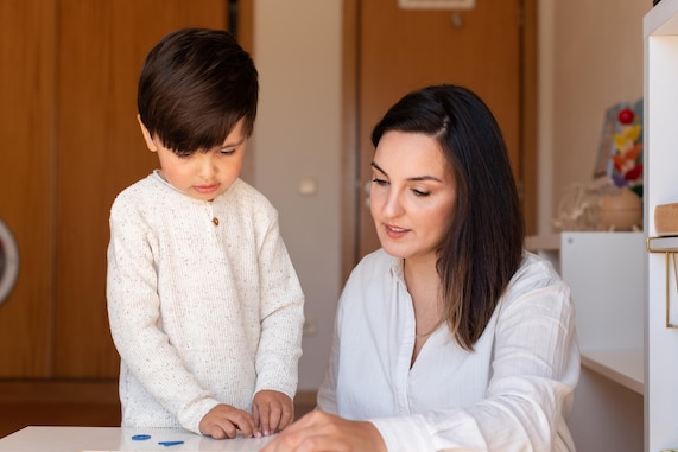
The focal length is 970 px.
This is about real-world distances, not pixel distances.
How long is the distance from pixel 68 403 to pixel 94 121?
1.44 metres

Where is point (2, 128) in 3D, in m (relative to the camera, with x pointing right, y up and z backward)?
(-1.72, 0.50, -4.99)

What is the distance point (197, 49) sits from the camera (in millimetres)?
1440

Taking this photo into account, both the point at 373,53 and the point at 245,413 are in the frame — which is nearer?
the point at 245,413

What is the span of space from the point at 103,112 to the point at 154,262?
3.66 meters

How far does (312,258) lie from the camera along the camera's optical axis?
4.94 meters

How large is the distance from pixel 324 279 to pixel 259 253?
11.1 ft

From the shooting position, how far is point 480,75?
4.82m

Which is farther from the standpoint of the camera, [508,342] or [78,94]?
[78,94]

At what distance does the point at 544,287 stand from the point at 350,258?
3.62m

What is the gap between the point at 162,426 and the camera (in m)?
1.43

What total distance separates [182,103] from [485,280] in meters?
0.50

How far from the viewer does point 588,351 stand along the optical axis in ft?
8.51

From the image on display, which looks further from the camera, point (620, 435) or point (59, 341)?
point (59, 341)

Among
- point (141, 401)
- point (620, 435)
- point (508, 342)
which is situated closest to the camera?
point (508, 342)

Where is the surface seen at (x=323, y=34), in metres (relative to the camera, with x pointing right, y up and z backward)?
(-0.08, 0.96, -4.91)

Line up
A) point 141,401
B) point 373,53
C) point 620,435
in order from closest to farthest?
point 141,401 → point 620,435 → point 373,53

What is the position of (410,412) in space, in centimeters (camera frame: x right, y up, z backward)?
(10, -27, -139)

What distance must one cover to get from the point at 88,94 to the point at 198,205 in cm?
365

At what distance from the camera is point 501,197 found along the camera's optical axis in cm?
137

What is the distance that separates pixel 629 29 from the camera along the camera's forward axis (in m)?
3.16

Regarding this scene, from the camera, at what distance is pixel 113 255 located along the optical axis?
1426 mm

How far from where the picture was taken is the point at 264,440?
121cm
